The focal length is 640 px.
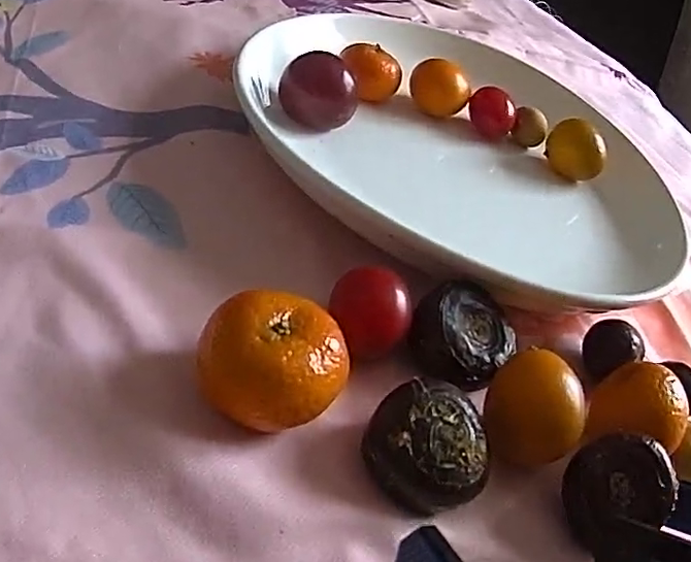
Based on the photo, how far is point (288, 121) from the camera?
0.31m

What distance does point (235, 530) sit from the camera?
16.5 centimetres

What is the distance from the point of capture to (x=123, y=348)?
198mm

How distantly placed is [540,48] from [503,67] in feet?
0.56

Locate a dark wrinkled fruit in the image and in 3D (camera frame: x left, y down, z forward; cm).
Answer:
[619,488], at (-9.6, 6.3, 19.1)

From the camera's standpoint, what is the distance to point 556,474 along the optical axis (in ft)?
0.70

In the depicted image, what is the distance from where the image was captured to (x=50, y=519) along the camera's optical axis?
14.9cm

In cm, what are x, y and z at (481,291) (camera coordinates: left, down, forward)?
(-5.2, 0.3, 23.6)

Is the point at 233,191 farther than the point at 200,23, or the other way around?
the point at 200,23

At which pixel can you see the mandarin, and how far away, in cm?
(272, 372), 17.5 cm

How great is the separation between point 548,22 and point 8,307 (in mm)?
654

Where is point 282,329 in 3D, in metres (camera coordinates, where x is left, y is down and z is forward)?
(0.018, 0.014, 0.183)

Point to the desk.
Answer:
[52, 277]

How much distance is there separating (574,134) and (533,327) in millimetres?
144

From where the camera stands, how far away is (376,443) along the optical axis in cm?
18.7

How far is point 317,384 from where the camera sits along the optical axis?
181mm

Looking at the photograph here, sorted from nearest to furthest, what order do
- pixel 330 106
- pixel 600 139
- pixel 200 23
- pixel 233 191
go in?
pixel 233 191 < pixel 330 106 < pixel 600 139 < pixel 200 23

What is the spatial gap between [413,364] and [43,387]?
0.13 metres

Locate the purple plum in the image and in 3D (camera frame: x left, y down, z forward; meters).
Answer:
[318,89], at (0.010, -0.094, 0.303)

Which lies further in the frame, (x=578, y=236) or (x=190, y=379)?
(x=578, y=236)

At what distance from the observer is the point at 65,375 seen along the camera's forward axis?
0.18 metres

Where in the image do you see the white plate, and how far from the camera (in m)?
(461,215), 0.304 m
